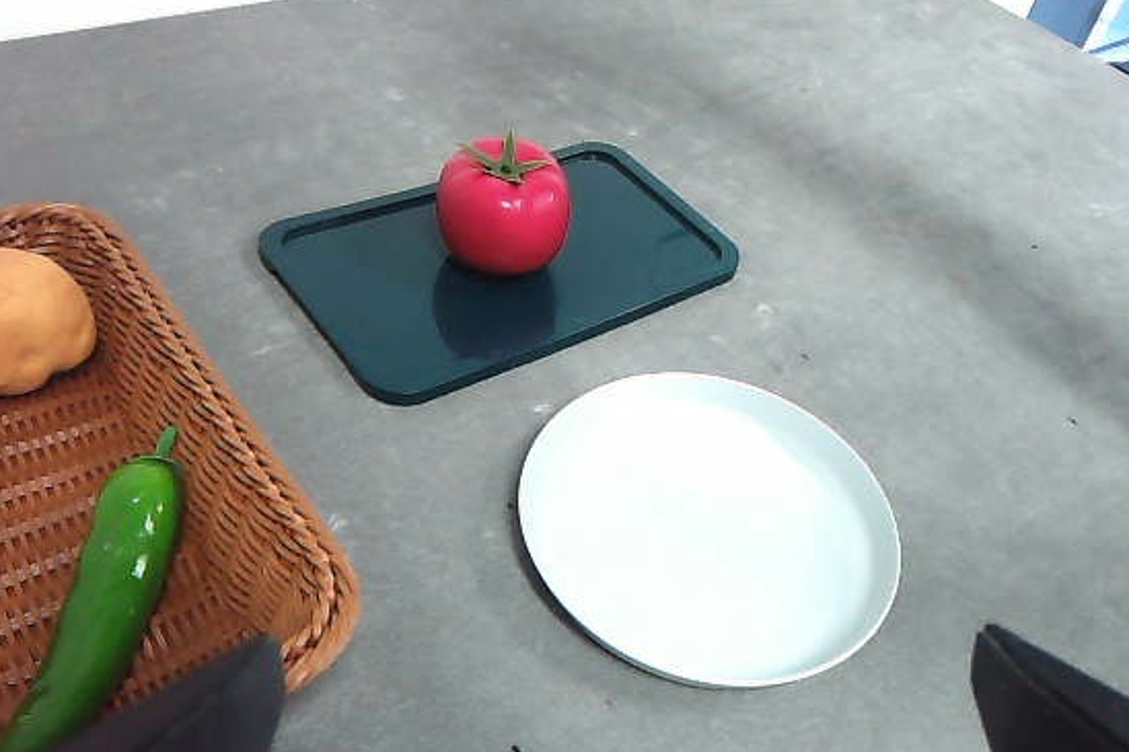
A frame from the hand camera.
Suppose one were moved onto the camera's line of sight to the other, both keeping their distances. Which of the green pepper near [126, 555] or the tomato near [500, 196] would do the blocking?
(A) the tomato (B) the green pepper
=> (B) the green pepper
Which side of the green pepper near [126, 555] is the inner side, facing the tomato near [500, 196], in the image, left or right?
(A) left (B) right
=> (B) right
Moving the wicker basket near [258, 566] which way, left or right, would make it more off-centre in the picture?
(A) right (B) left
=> (B) left
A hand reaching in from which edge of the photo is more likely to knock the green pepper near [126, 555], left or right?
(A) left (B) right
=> (A) left
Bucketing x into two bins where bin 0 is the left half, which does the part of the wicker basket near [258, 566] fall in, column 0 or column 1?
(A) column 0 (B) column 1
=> (A) column 0
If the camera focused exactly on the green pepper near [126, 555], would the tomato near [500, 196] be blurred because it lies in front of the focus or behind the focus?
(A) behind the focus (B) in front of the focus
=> (A) behind the focus
